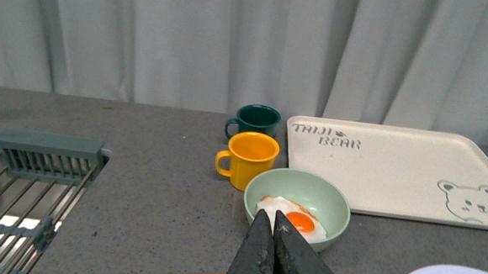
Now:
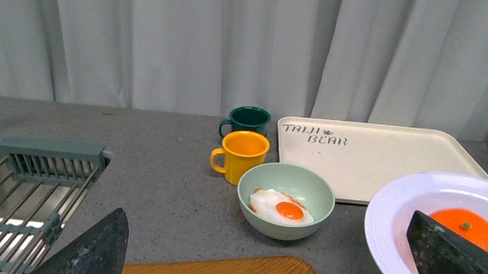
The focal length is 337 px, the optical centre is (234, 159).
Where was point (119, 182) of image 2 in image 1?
[118, 184]
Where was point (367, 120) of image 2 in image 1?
[382, 122]
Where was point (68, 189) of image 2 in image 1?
[65, 187]
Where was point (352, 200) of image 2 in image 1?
[367, 211]
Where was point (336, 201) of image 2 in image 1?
[351, 212]
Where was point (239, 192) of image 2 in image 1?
[245, 199]
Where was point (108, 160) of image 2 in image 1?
[106, 158]
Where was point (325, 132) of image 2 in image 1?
[337, 133]
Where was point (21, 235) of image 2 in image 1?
[13, 237]
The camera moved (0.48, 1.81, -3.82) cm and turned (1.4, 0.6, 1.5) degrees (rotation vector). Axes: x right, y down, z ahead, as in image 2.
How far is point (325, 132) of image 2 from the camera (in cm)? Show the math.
Same point in image 1: (337, 133)
Lens distortion: small
Corrected for the turn = (337, 133) rotated by (-1.4, -0.6, -1.5) degrees = (332, 139)
Disparity in x = 332 - 325 = 7 px, too small to triangulate
Depth ≈ 73.1 cm
